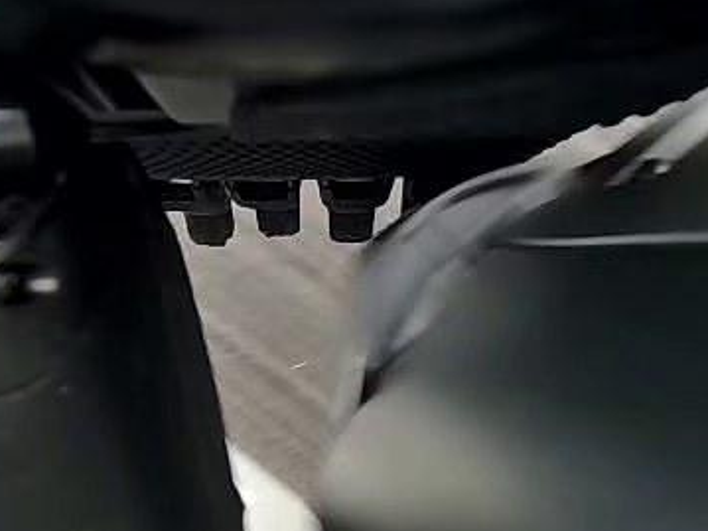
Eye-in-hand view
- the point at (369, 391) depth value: 9.8 centimeters
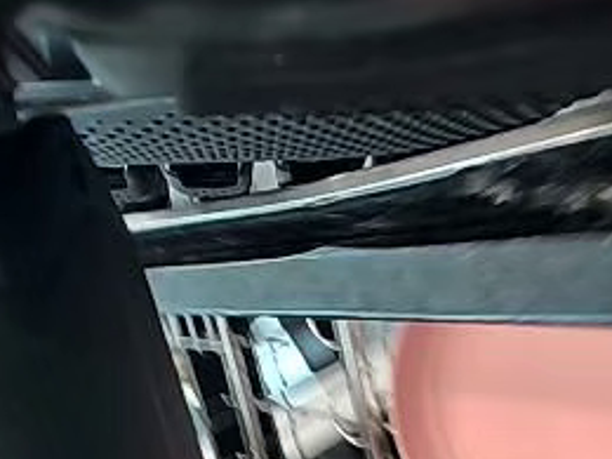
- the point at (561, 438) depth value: 33.8 centimeters
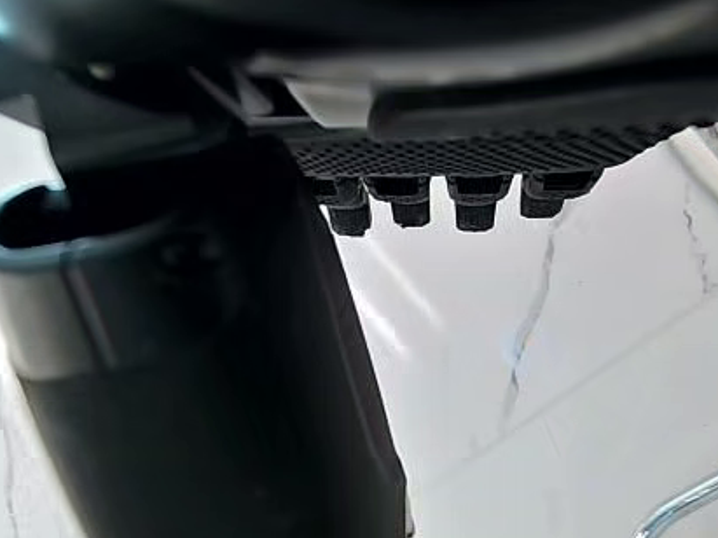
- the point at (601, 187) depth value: 49.3 centimeters
